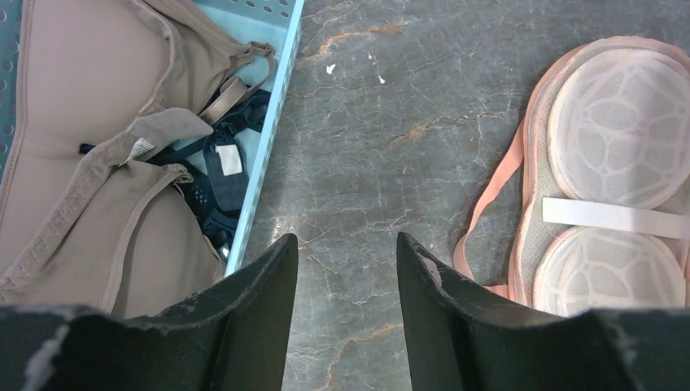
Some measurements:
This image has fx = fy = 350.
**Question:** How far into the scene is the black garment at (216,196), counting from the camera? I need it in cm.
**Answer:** 27.3 centimetres.

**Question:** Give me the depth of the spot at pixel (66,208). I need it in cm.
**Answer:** 22.2 centimetres.

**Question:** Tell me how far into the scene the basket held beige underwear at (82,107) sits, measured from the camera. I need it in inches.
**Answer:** 9.5 inches.

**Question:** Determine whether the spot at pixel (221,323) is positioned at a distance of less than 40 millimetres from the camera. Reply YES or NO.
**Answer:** NO.

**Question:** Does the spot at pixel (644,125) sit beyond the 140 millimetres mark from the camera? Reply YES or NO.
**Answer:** YES.

